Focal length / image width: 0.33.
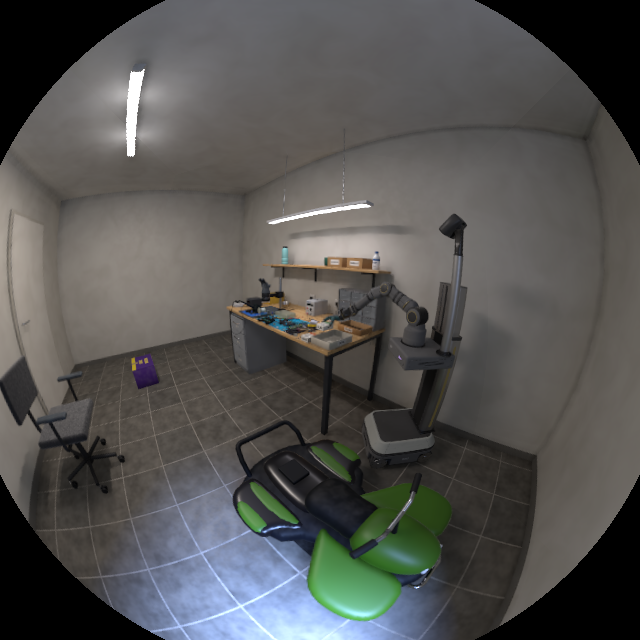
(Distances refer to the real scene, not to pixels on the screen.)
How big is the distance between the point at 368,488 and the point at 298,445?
1.768ft

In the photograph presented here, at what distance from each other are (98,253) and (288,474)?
11.569 feet

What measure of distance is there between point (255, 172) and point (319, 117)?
142.5 cm

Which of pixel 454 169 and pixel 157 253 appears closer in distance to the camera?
pixel 454 169

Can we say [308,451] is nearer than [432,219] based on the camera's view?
Yes

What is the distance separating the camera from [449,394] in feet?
4.712

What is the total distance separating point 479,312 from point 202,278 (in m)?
3.614

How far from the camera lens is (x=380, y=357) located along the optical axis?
1880mm

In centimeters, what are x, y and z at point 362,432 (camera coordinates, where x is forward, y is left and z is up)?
(145.5, -32.4, -85.6)

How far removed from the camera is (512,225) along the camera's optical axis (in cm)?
90.6

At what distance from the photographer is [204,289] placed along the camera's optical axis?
3150mm

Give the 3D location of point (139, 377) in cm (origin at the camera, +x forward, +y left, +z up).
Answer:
(171.6, 199.6, -63.6)

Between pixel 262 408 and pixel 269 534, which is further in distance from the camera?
pixel 262 408

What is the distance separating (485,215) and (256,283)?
309.3 centimetres

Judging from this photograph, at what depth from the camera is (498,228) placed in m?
0.987

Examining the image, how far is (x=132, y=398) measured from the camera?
1540 millimetres

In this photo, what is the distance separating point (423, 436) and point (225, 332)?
3.438 meters

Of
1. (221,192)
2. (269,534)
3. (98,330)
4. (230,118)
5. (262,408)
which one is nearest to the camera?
(269,534)

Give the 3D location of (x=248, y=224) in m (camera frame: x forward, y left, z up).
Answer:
(3.213, 1.199, 1.602)

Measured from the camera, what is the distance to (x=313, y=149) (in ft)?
5.597

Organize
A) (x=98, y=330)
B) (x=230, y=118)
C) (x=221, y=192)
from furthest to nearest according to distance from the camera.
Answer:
(x=221, y=192) > (x=98, y=330) > (x=230, y=118)

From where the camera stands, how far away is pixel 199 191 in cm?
262.2

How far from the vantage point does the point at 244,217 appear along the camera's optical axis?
10.795ft
